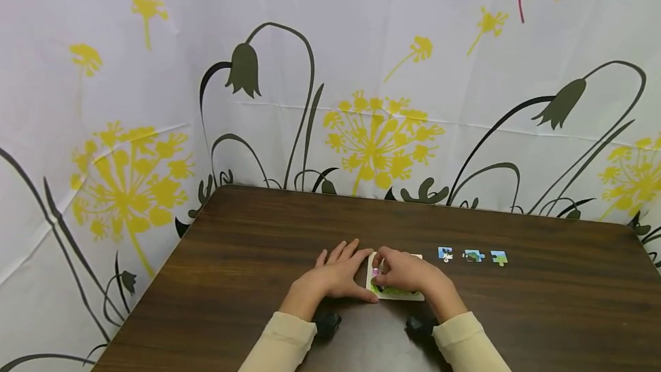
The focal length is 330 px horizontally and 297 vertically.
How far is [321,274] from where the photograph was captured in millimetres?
533

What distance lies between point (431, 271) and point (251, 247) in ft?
1.224

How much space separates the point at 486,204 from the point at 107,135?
761 millimetres

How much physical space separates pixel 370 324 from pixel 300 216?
0.310m

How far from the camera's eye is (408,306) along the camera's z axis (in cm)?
59.3

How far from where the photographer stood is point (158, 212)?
700 mm

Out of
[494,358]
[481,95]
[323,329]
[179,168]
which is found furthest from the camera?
[179,168]

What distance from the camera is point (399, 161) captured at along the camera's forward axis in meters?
0.733

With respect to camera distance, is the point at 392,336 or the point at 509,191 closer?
the point at 392,336

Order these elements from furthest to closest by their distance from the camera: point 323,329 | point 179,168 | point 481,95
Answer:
point 179,168 → point 481,95 → point 323,329

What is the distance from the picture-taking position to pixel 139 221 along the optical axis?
26.66 inches

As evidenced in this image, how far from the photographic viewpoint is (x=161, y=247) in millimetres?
726

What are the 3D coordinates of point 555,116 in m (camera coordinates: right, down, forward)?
(0.442, -0.155, 0.597)

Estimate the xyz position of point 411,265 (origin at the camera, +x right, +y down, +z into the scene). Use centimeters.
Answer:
(13.6, 14.8, 54.0)

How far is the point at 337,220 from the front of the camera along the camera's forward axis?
75.8 cm

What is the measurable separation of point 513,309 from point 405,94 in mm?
498

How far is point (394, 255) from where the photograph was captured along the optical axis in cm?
57.6

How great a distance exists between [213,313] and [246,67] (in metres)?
0.492

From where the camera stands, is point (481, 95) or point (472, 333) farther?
point (481, 95)

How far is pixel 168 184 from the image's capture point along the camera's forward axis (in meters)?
0.691

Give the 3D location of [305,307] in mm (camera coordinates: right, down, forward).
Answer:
(-37, 201, 500)

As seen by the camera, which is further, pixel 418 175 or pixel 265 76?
pixel 418 175

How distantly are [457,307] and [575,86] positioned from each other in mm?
493
